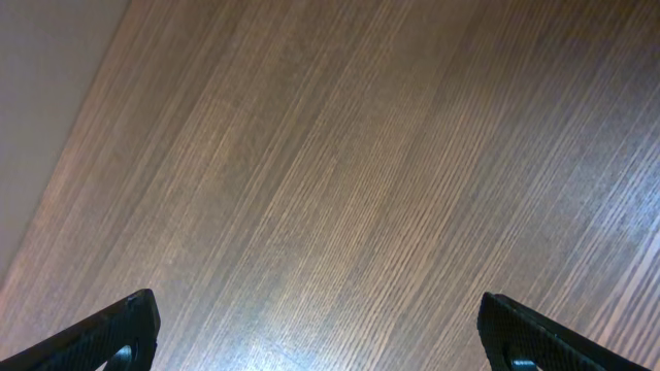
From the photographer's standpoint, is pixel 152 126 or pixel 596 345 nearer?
pixel 596 345

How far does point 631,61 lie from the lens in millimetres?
240

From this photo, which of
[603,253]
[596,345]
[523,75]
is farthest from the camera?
[523,75]

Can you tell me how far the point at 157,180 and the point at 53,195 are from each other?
13.6 cm

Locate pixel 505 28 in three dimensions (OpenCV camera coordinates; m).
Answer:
(0.143, -0.125, 0.265)

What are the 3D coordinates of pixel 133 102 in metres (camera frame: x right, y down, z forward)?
(-0.204, -0.086, 0.349)

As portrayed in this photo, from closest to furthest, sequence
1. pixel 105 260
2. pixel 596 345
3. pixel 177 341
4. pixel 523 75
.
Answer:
pixel 596 345 → pixel 523 75 → pixel 177 341 → pixel 105 260

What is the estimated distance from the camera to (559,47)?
9.97 inches

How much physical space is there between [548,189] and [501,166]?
0.036 metres

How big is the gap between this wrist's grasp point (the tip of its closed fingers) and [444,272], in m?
0.188

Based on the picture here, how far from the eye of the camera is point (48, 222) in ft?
1.183

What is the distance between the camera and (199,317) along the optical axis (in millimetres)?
304

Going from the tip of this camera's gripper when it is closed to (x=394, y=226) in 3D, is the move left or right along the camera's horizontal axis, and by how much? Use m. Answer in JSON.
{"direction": "right", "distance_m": 0.054}

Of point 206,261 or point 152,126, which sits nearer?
point 206,261

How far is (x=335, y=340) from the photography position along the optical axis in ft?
0.890

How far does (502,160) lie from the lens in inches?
10.02

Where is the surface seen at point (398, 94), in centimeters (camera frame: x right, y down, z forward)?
(6.0, -7.6, 28.1)

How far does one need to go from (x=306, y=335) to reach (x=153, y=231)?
0.180 metres

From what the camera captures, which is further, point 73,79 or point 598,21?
point 73,79

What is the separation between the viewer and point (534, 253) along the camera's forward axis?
242 millimetres

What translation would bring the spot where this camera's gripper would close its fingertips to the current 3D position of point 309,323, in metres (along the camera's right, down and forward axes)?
(-0.014, 0.081, 0.183)

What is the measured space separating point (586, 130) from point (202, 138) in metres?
0.321

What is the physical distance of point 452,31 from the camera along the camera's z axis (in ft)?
0.903

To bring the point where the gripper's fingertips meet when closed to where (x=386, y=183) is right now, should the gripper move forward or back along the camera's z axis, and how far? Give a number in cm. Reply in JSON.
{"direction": "forward", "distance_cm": 18.0}

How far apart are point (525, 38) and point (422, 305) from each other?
0.224 meters

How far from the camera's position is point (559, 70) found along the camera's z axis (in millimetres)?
251

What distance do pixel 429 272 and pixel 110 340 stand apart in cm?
22.7
